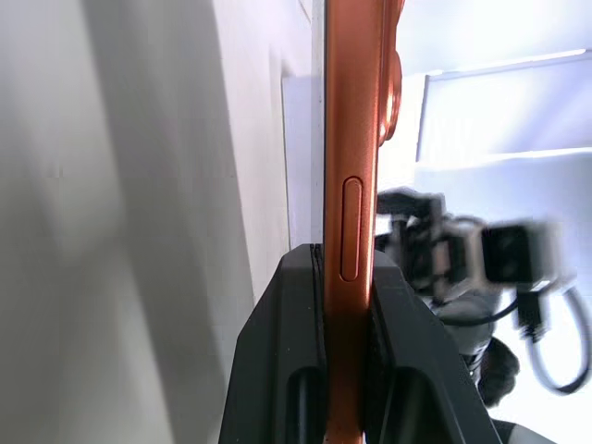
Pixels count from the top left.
Prompt: How far is the point at 203,331 from the point at 519,268, in inches?
Response: About 7.9 inches

Prompt: How far off is the point at 93,241 from the point at 215,105, in inches?
Response: About 3.4 inches

Prompt: Estimate the real-world distance between the point at 374,149 and the point at 355,96. Answer in inches.
Response: About 0.4 inches

Prompt: What's the distance to the point at 215,105 from the camera position, in inches?
Response: About 5.9 inches

Prompt: At what distance from the camera does the point at 519,268 appear, in inches?
Response: About 9.0 inches

Prompt: Report the depth value at the point at 93,241. Answer in inches.
Response: About 3.3 inches

Prompt: What's the camera depth reading for the point at 355,96, in inches?
Response: About 2.5 inches

